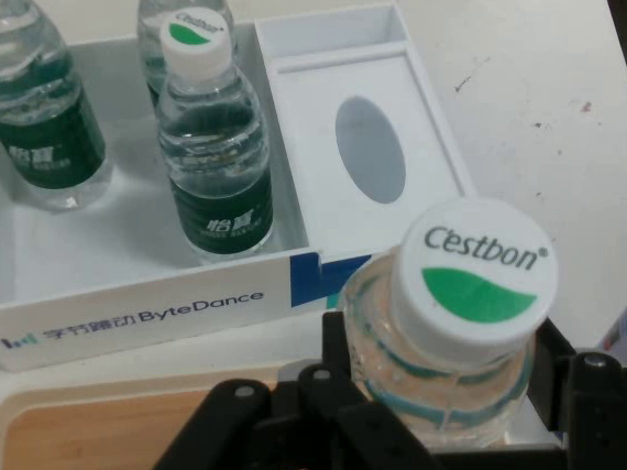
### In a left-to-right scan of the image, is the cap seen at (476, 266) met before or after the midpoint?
after

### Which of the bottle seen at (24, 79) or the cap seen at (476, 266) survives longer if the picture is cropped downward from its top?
the cap

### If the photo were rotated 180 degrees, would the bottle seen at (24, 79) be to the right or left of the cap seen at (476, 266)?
right

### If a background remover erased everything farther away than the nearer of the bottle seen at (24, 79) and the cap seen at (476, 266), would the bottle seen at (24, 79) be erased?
yes

